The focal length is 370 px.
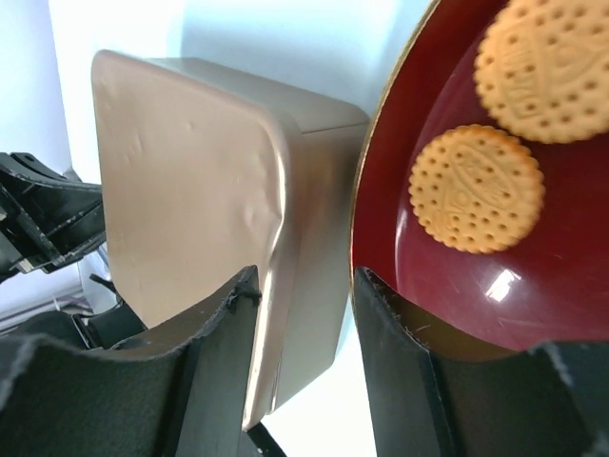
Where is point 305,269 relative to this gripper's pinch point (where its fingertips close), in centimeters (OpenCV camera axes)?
(0.0, 0.1, 2.3)

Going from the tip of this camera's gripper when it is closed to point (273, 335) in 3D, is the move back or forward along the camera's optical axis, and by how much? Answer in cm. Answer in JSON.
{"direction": "forward", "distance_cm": 3.1}

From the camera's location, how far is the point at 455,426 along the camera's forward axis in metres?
0.056

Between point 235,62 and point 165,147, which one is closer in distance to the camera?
point 165,147

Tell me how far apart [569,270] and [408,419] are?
0.097m

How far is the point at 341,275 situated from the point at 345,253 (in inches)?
0.56

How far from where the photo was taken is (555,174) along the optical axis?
12.4 cm

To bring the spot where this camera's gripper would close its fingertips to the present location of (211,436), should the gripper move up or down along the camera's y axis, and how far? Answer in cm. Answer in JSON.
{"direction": "down", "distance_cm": 2.9}

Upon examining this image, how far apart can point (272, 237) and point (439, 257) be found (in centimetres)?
7.4

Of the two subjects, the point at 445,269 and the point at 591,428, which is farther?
the point at 445,269

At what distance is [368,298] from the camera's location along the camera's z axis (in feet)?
0.381

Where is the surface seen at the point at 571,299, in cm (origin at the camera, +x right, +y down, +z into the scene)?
(9.4, 2.5, 13.2)

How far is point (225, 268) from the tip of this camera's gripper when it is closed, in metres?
0.051

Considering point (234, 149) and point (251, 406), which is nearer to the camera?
point (234, 149)

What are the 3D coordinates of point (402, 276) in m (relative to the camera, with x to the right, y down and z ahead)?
(0.046, 0.022, 0.181)

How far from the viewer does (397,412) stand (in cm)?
7.8

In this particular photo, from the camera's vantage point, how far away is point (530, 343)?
0.146m

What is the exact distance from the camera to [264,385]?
0.197 m

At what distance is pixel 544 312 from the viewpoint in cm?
13.9

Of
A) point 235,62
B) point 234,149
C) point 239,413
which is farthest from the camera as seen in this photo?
point 235,62

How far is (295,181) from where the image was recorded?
0.468 ft

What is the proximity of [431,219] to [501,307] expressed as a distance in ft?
0.151

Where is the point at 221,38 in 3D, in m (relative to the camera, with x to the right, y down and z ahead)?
(-0.056, -0.122, 0.235)

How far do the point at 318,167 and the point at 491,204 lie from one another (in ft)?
0.215

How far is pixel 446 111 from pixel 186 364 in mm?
128

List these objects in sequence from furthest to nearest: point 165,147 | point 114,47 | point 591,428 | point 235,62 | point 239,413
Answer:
1. point 114,47
2. point 235,62
3. point 165,147
4. point 239,413
5. point 591,428

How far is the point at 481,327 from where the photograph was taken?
0.525ft
